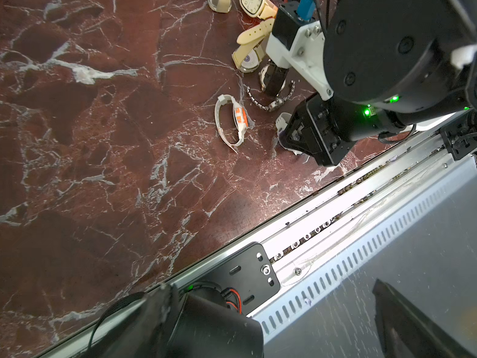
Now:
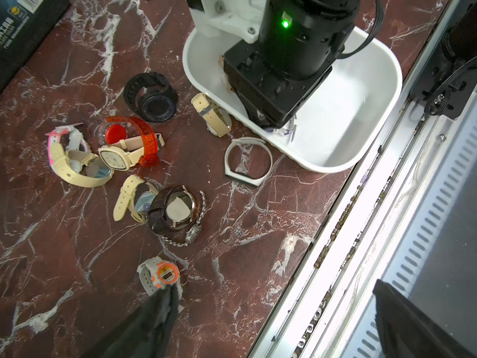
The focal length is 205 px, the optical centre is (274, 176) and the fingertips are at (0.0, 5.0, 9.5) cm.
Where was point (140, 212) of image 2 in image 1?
[241, 60]
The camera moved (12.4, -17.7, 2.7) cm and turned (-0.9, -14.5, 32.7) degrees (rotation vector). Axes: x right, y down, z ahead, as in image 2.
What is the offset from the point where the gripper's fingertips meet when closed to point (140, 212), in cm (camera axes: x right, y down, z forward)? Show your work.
Same point in image 1: (241, 60)
Lens distortion: small
Corrected for the turn = (241, 60) rotated by (0.9, 14.5, -32.7) degrees = (234, 82)
Disparity in y = 82 - 212 = -130 px
Pixels from centre = 82 - 176 = -94 px
Depth = (focal length × move down - pixels from centre × move ahead) / disparity = (205 × (-17.7) - (-94) × 2.7) / (-130) = (-3628.5 - (-253.8)) / (-130) = -3374.7 / (-130) = 26.0 cm
Right of the camera ≈ -17.2 cm
Down from the camera ≈ 4.3 cm
From the fingertips = (right, down, depth) - fingertips = (-17.2, 4.3, 26.0) - (0.0, 5.0, 9.5) = (-17.2, -0.7, 16.5) cm
Between the fingers? no
